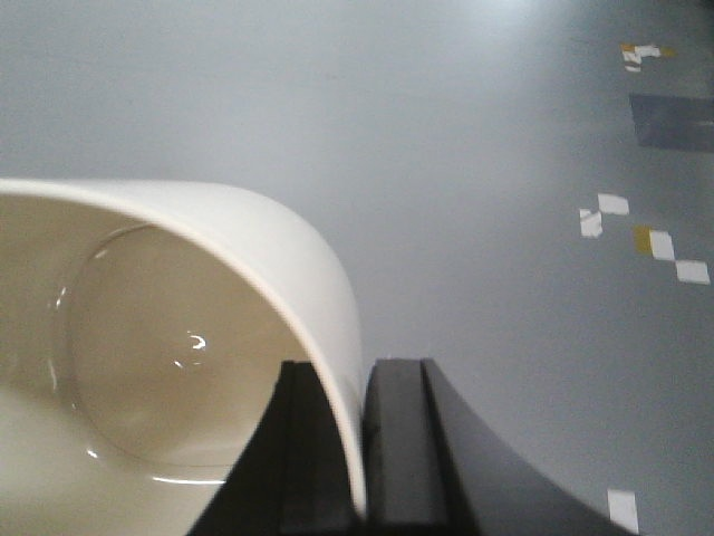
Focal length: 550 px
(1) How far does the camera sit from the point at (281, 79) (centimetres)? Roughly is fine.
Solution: approx. 149 centimetres
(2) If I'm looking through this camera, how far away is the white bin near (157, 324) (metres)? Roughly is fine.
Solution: approx. 0.17 metres
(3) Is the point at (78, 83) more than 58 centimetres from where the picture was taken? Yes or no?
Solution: yes
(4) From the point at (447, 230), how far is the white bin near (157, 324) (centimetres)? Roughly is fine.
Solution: approx. 117 centimetres
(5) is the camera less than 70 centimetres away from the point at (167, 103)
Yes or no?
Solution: no
